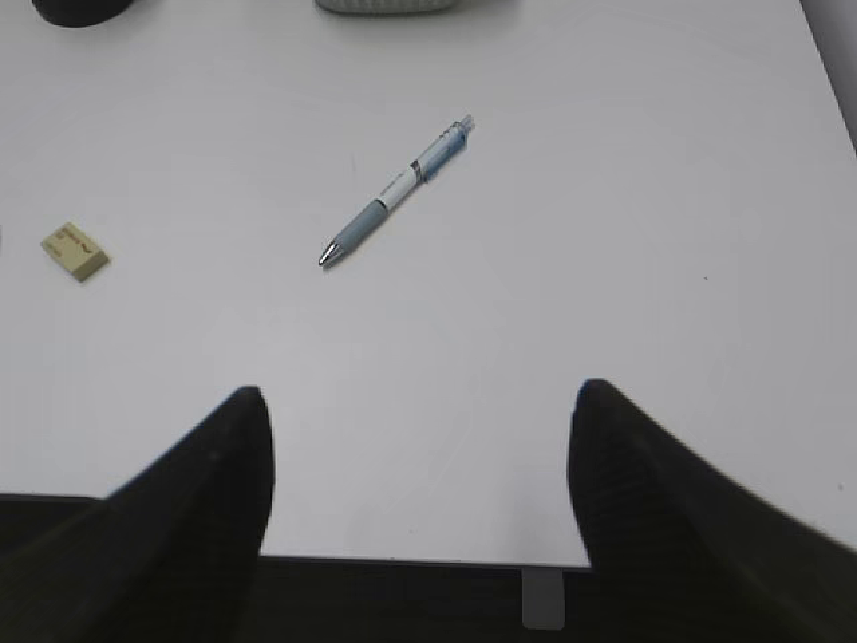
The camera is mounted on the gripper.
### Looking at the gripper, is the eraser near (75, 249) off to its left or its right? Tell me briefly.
Left, no doubt.

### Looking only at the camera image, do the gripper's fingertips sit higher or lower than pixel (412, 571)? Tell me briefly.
The gripper's fingertips are higher in the camera image.

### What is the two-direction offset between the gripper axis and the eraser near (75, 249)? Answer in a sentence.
To line the gripper up with the eraser near (75, 249) in its own frame, it should move 19.4 cm to the left and 5.8 cm down.

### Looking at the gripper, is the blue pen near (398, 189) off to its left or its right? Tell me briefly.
Left, no doubt.

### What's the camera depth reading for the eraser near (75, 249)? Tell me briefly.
37.7 cm, roughly.

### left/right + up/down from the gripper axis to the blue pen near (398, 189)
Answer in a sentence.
You'd move 1.1 cm to the left and 3.2 cm down.

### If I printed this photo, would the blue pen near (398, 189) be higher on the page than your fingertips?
Yes.

